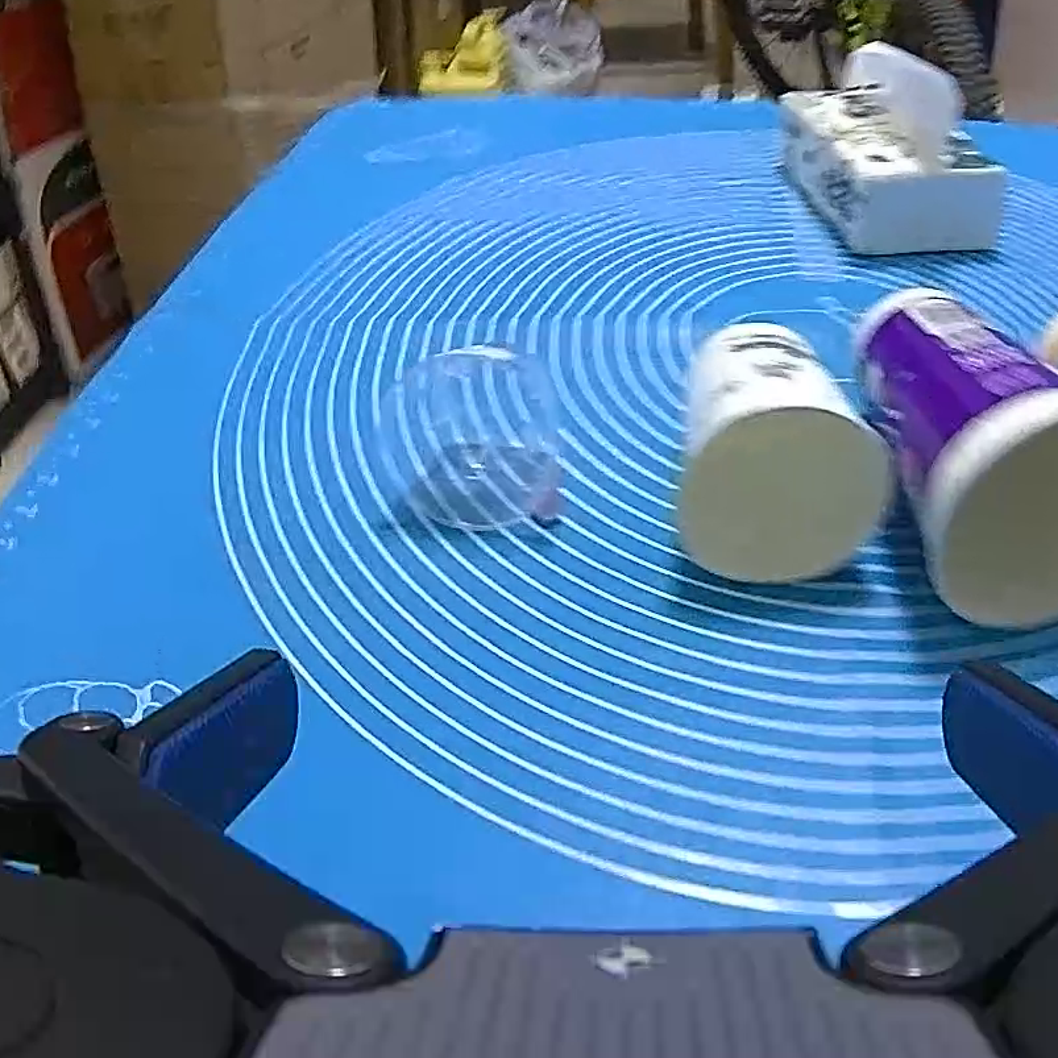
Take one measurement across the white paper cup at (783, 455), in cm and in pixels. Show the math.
Actual size ≈ 6.4 cm
Opposite edges: (683, 446), (890, 466)
Size in pixels = √((890 - 683)² + (466 - 446)²) = 208 px
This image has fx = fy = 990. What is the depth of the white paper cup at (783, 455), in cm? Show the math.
Distance = focal length × actual size / size in pixels = 990 × 6.4 / 208 = 30.5 cm
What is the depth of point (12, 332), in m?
1.072
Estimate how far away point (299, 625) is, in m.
0.302
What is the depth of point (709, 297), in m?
0.472
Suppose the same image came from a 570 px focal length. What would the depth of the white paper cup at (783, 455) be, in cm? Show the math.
Distance = focal length × actual size / size in pixels = 570 × 6.4 / 208 = 17.5 cm
